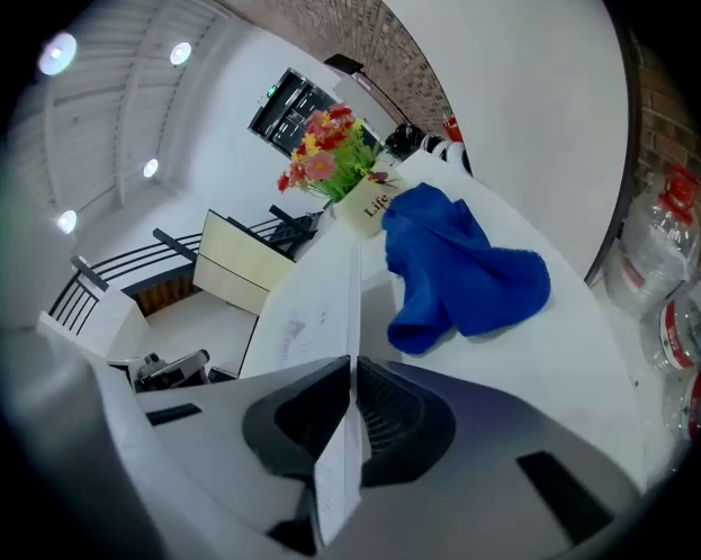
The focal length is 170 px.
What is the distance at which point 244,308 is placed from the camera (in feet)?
10.540

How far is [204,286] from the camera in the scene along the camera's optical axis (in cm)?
270.5

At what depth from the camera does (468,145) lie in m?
0.684

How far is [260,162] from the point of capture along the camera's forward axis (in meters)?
3.979

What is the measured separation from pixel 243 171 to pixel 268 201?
1.213m

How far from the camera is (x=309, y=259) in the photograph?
19.26 inches

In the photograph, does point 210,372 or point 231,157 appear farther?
point 231,157

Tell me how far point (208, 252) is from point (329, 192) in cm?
296.5

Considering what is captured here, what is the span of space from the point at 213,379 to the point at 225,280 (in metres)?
2.130

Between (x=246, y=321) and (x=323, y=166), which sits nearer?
(x=323, y=166)

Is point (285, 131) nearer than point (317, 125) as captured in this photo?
No

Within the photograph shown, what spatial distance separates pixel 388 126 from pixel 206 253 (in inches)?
165.55

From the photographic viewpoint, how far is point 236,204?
4736 millimetres

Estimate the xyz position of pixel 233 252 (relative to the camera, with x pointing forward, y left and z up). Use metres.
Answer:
(2.273, 1.773, 0.409)

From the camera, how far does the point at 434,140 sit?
1235mm

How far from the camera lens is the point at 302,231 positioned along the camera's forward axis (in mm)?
4240

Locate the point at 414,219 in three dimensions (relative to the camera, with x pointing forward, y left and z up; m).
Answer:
(0.147, -0.060, 0.056)
